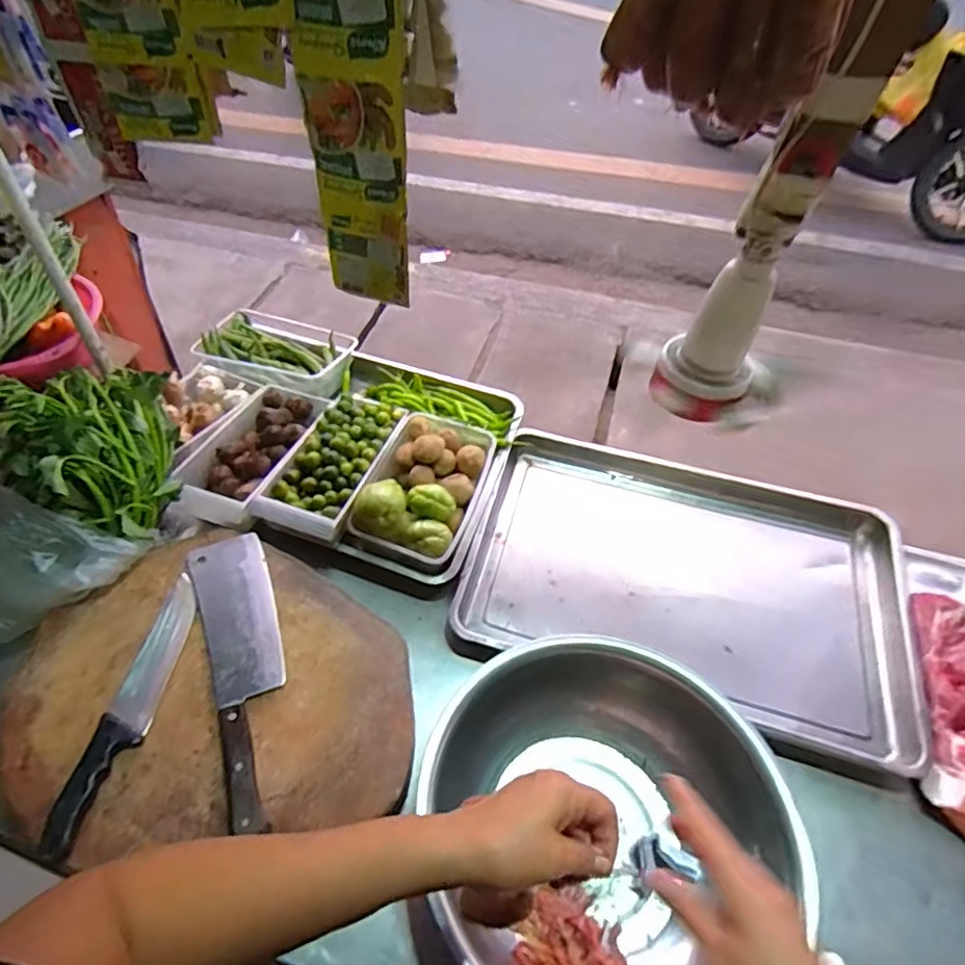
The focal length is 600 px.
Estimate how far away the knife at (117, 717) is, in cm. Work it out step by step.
Edges: (194, 595), (48, 862)
True span across the line of sight ≈ 34.1 cm
Span in the image = √((194 - 48)² + (862 - 595)²) = 304 px
Depth = focal length · true span / span in the image = 600 · 34.1 / 304 = 67.3 cm
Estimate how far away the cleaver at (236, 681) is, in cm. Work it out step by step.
Edges: (221, 540), (269, 831)
True span across the line of sight ≈ 34.6 cm
Span in the image = √((269 - 221)² + (831 - 540)²) = 295 px
Depth = focal length · true span / span in the image = 600 · 34.6 / 295 = 70.4 cm
